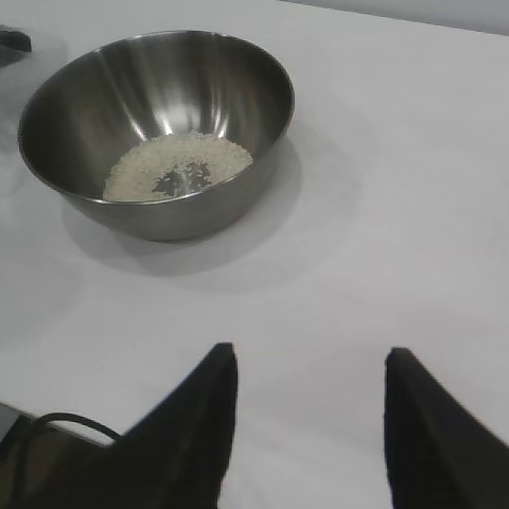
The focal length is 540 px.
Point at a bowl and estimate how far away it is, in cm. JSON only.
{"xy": [139, 89], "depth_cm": 37.5}
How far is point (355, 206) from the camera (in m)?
0.348
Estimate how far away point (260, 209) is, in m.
0.347
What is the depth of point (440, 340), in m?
0.286
